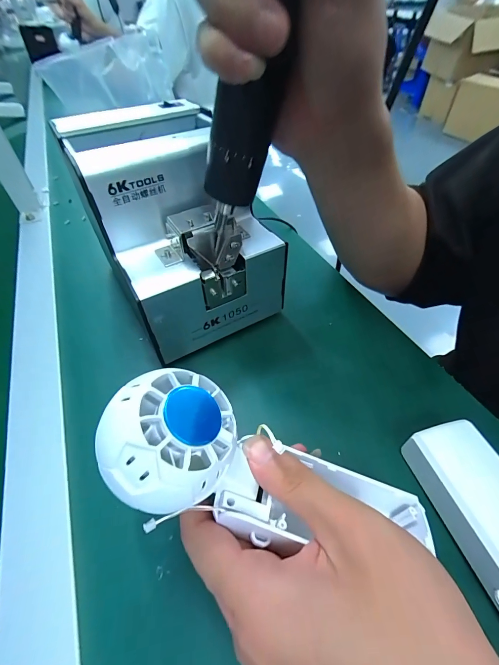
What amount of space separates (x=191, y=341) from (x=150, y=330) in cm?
4.1

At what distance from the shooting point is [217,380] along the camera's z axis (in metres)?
0.266

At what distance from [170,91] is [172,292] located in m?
0.409

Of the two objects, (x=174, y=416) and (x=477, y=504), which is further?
(x=477, y=504)

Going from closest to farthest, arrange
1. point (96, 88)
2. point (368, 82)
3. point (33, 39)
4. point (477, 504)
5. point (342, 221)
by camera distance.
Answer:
point (368, 82) < point (477, 504) < point (342, 221) < point (96, 88) < point (33, 39)

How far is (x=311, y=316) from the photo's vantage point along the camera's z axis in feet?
1.031

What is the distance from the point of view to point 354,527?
12.6cm

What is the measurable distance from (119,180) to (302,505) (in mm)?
218

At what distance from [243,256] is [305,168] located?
0.239ft

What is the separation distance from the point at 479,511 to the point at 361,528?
0.305 ft

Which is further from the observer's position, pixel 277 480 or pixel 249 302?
pixel 249 302

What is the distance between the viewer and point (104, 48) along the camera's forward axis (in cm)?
36.5

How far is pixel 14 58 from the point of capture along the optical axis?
1.570m

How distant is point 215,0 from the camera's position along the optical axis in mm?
126

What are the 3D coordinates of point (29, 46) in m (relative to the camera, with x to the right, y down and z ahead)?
(-0.718, -0.935, 1.000)

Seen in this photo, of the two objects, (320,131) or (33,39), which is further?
(33,39)

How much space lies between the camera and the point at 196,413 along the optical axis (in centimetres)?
13.7

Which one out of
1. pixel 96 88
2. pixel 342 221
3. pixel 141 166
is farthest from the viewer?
pixel 96 88

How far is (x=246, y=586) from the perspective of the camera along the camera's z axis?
0.113 metres

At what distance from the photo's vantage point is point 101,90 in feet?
1.369

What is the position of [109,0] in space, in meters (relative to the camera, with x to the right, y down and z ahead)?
(-0.701, -1.662, 1.531)

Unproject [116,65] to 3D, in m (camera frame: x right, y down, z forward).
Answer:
(-0.166, -0.334, 0.383)

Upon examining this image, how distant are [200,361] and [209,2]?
0.219m
